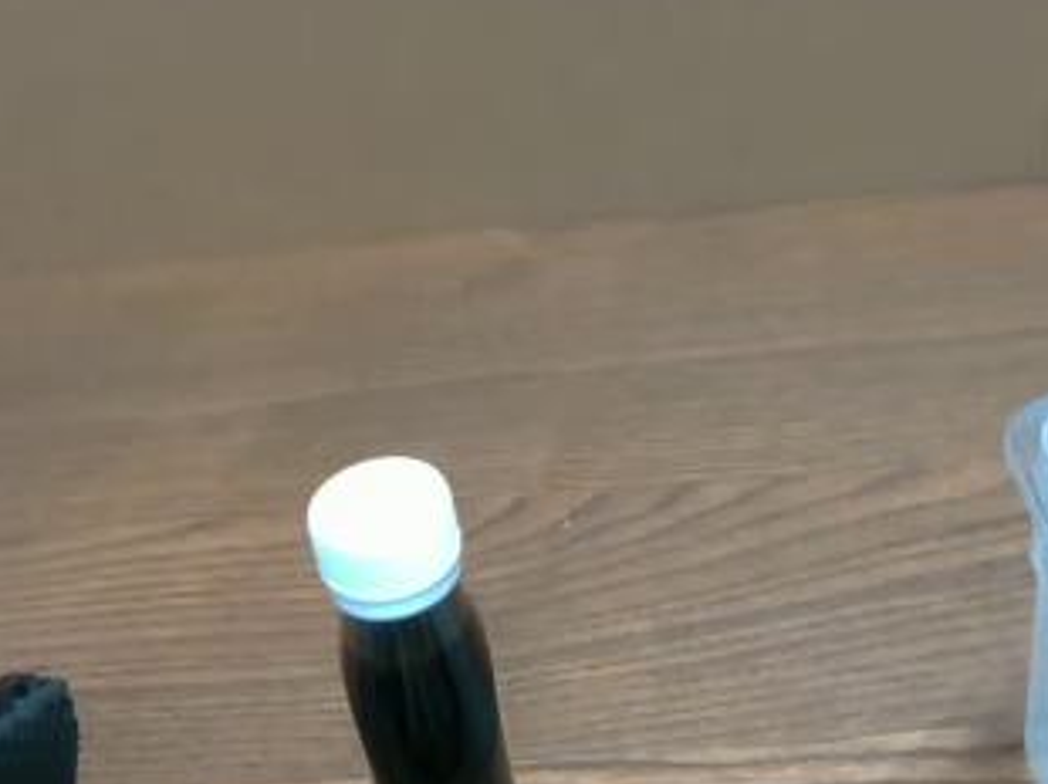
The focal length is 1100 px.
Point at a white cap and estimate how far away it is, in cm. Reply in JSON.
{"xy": [383, 532], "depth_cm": 21.2}
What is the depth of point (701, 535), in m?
0.374
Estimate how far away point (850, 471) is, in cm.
39.8
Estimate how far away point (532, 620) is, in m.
0.347
